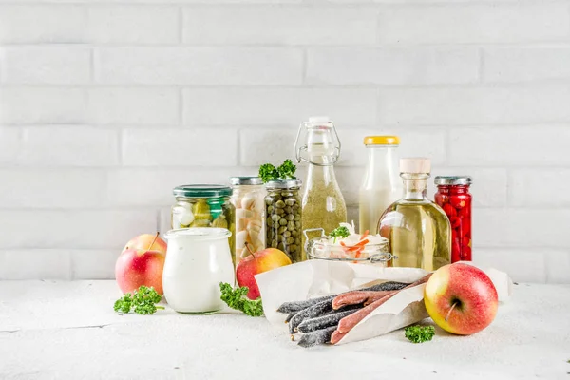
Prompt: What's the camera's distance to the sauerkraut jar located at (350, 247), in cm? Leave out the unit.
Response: 113

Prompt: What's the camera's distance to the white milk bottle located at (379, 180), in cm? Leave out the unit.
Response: 125

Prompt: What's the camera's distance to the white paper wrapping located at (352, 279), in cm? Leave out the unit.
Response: 111

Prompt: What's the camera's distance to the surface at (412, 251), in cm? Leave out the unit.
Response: 116

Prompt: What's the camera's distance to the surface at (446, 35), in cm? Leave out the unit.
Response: 130

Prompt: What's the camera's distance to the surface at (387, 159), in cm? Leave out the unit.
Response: 125

